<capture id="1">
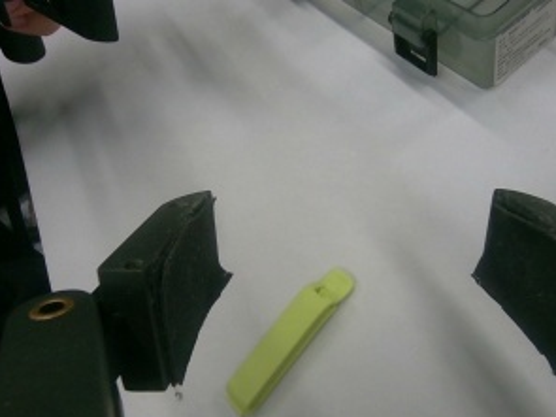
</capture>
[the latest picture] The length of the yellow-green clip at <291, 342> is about 0.068 m.
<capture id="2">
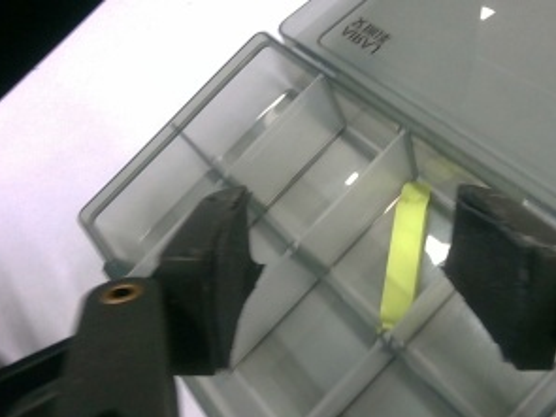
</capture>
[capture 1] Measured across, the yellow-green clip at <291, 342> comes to 0.015 m.
